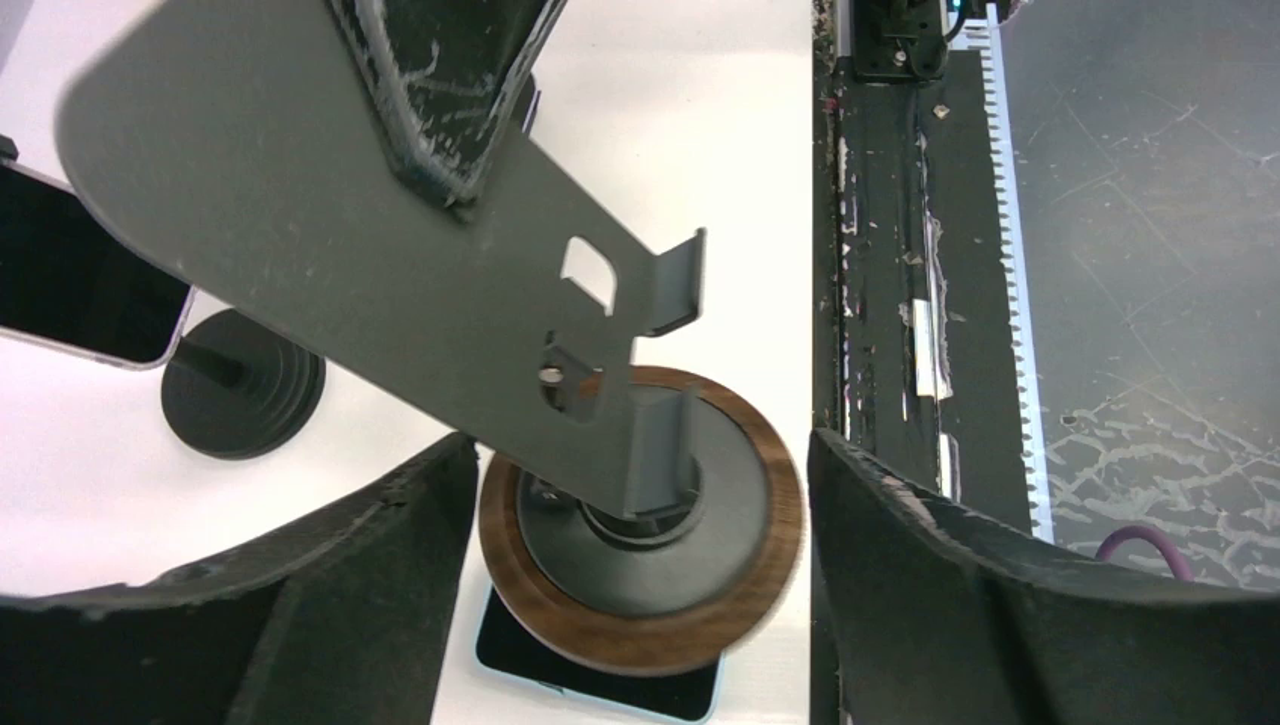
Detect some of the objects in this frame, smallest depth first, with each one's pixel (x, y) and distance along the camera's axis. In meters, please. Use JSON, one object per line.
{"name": "black smartphone", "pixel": [67, 284], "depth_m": 0.299}
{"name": "black smartphone", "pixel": [503, 645], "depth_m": 0.393}
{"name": "black phone stand", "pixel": [234, 388], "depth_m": 0.447}

